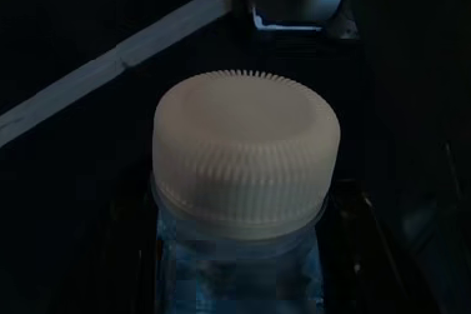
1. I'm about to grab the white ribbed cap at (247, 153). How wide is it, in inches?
1.0
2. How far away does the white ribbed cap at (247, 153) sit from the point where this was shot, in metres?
0.066
